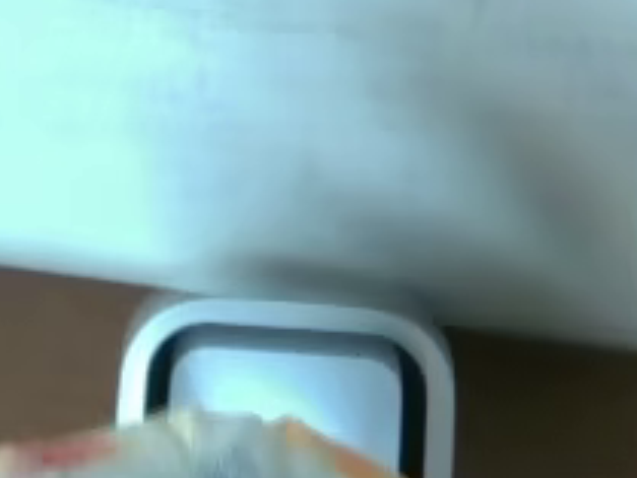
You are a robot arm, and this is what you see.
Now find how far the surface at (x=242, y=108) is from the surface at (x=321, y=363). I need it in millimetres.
73 mm.
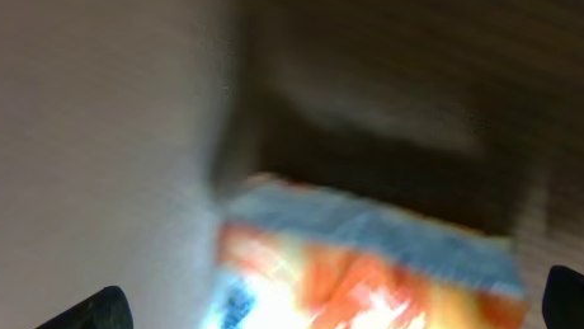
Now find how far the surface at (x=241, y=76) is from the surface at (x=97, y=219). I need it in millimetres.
67 mm.
